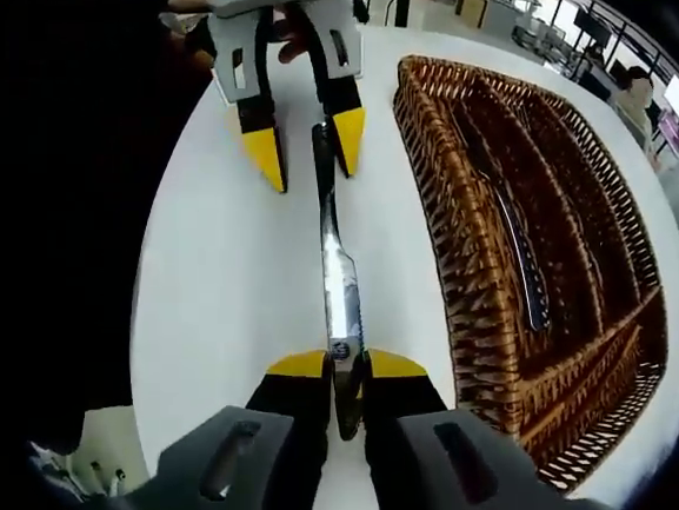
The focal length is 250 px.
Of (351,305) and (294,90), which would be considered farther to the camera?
(294,90)

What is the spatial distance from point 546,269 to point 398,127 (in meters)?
0.17

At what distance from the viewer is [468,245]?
0.11m

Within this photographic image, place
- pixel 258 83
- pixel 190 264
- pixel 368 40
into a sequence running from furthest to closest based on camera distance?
pixel 368 40 → pixel 190 264 → pixel 258 83

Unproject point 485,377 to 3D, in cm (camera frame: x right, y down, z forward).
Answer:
(6.7, 5.8, 9.0)

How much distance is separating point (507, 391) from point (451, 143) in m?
0.13

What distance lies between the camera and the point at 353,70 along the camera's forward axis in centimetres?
13.1

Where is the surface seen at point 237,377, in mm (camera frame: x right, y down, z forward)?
(-61, 74, 127)

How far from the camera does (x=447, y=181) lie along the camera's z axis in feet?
0.40

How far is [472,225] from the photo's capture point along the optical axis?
0.337 ft

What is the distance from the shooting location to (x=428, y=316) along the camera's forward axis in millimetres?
139

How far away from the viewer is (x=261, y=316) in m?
0.14

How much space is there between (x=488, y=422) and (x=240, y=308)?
152mm

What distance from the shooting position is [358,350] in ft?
0.38

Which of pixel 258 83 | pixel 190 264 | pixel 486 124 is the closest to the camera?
pixel 258 83

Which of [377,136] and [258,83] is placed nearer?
[258,83]

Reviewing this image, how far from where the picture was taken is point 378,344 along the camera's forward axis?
0.441 ft

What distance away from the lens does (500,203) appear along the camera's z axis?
15.5 cm

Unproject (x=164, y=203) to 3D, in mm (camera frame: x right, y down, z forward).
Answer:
(-151, -42, 172)

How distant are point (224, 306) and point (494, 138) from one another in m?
0.25

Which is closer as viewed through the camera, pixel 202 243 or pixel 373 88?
pixel 202 243

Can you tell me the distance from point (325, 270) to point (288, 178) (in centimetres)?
8.1
